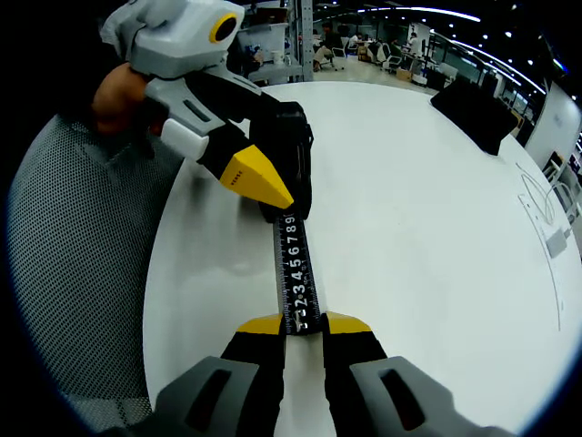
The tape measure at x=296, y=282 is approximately 24 mm in width.
